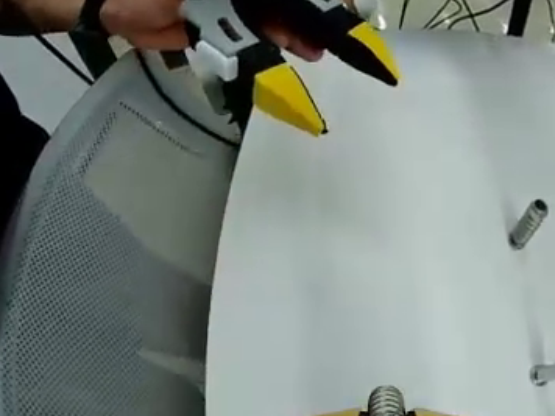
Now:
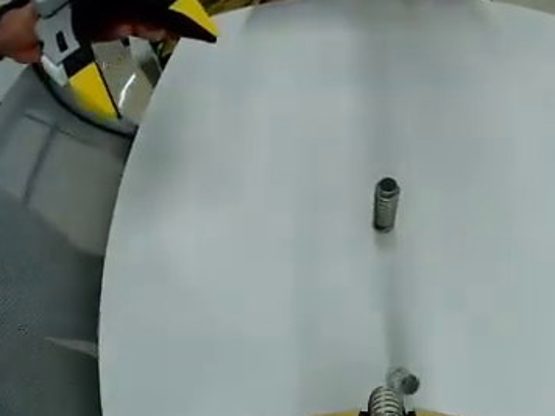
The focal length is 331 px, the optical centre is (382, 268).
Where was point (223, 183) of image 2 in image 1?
[360, 197]
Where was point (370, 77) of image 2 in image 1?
[479, 111]
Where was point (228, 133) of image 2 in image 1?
[355, 150]
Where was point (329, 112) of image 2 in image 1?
[452, 141]
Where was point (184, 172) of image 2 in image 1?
[313, 183]
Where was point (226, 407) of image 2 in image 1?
out of view
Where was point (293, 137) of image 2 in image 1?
[424, 161]
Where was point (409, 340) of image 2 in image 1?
[547, 341]
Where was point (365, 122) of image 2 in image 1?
[485, 152]
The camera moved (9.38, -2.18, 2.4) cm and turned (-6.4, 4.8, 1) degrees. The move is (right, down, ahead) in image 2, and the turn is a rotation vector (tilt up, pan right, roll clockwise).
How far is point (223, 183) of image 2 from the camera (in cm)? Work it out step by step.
In image 1: (360, 197)
Lens distortion: too large to triangulate
Depth by eye ≈ 26.0 cm
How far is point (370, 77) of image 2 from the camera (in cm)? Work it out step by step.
In image 1: (479, 111)
Lens distortion: too large to triangulate
Depth by eye ≈ 30.5 cm
